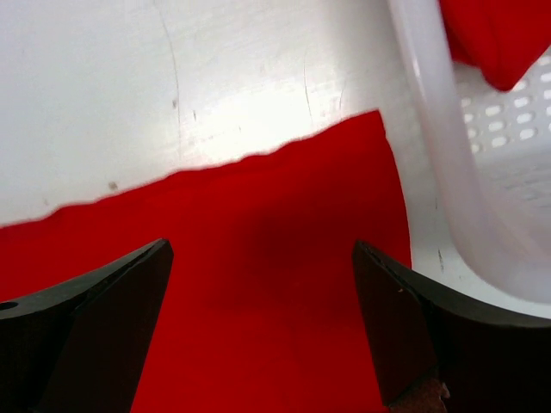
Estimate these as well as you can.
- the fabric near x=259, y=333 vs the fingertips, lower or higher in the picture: lower
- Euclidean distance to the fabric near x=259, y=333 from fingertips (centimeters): 11.6
